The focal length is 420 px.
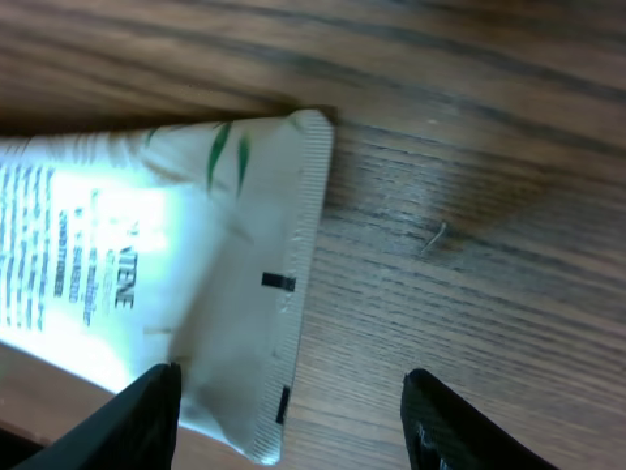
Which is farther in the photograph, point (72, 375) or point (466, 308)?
point (72, 375)

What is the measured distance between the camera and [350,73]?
0.088m

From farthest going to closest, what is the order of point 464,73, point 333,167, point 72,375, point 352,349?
point 72,375 → point 352,349 → point 333,167 → point 464,73

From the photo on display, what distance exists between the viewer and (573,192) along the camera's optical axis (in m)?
0.091

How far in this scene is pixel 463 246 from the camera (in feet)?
0.350

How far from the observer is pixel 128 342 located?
0.317ft

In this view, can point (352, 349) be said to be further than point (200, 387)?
Yes

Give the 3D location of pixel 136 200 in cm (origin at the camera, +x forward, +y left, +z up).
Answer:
(9.3, 4.0, 0.8)

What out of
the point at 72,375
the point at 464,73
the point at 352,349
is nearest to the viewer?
the point at 464,73

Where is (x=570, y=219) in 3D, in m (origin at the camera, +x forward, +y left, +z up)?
(0.095, -0.056, 0.003)

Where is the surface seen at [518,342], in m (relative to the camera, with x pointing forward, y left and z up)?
(0.121, -0.057, -0.030)

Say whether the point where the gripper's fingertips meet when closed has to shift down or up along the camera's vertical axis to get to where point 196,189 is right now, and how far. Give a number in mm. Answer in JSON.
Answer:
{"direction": "up", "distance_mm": 44}

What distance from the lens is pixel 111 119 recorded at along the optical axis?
0.367 feet

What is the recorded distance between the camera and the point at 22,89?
0.114 m

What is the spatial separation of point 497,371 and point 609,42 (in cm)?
9.3

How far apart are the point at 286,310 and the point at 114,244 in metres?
0.042

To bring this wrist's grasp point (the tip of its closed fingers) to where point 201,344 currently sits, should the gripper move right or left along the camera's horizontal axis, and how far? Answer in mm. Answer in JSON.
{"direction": "left", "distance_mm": 20}

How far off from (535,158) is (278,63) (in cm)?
5.7

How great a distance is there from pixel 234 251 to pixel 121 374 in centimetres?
4.1

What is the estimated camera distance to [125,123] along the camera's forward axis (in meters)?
0.112

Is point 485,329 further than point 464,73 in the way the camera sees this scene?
Yes

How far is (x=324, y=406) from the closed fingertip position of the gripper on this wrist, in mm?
84

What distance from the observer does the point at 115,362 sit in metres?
0.098

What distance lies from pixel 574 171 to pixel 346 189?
0.048 metres

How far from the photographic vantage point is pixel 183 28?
0.300 ft

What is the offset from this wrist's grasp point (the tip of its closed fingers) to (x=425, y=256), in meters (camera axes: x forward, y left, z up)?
(0.017, -0.034, 0.029)

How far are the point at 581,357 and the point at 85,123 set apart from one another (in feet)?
0.497
